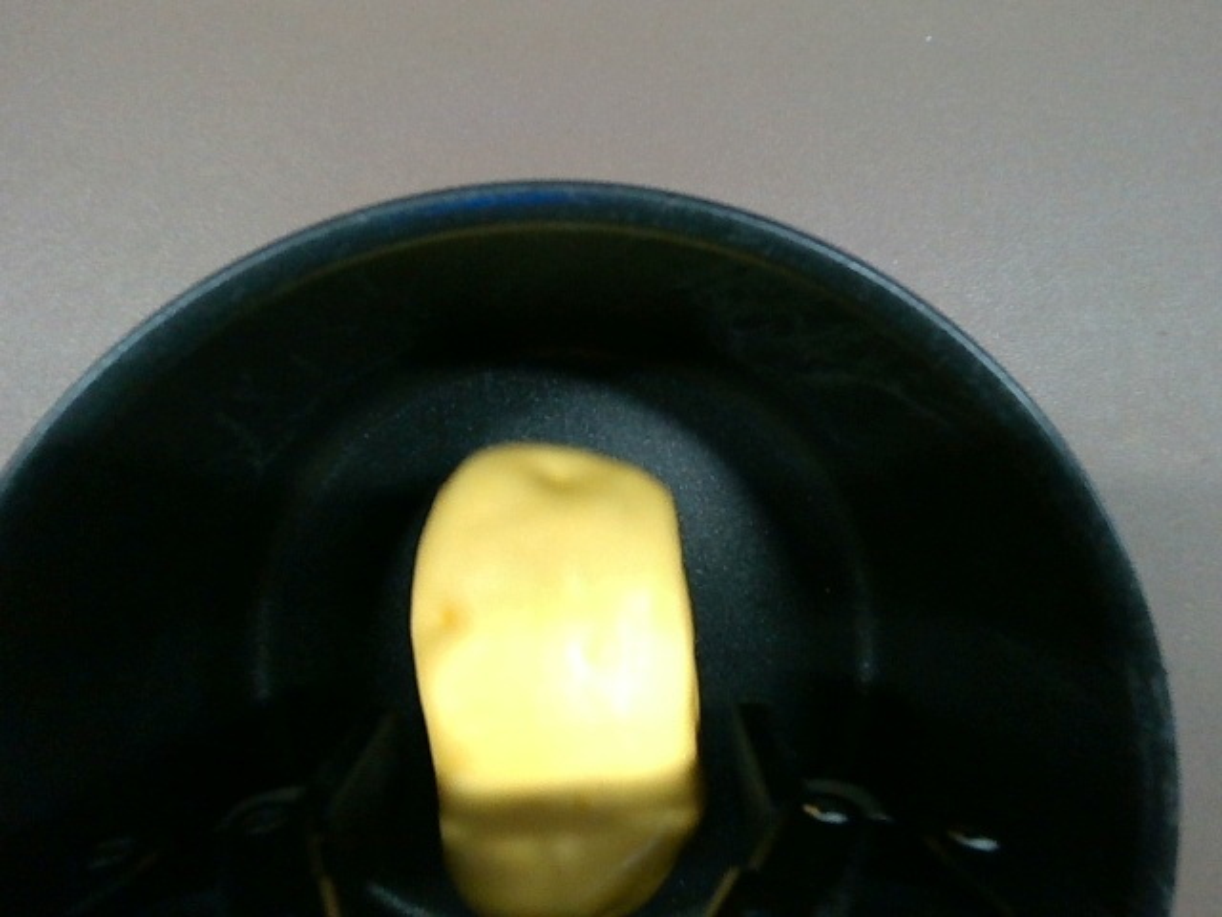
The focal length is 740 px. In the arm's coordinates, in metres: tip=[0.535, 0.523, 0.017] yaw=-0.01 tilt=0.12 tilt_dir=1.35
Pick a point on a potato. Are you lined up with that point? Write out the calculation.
Potato: pixel (552, 652)
Going straight down, the gripper lands at: (566, 730)
Error right in the picture ≈ 0.000 m
Error up in the picture ≈ 0.025 m
Picture right, in the arm's axes = (cos(yaw), sin(yaw)) = (cos(-0.01), sin(-0.01)) = (1.000, -0.010)
Picture up, in the arm's axes = (-sin(yaw), cos(yaw)) = (0.010, 1.000)
Move = error right × picture right + error up × picture up = 0.000 × (1.000, -0.010) + 0.025 × (0.010, 1.000) = (0.000, 0.025) m
New position = tip + move = (0.535, 0.523) + (0.000, 0.025) = (0.535, 0.548) m
Length of the move = √(0.000² + 0.025²) = 0.025 m
Lined up (within 0.02 m)? 0.025 ≥ 0.02, so no
